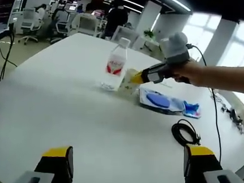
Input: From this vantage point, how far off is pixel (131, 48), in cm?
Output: 209.9 centimetres
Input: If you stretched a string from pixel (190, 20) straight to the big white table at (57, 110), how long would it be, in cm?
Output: 505.8 centimetres
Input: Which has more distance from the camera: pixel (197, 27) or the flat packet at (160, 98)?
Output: pixel (197, 27)
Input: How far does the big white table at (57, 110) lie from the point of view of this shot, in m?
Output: 0.257 metres
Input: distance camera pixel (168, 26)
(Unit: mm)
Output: 4871 millimetres
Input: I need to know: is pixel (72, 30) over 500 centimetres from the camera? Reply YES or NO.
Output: NO
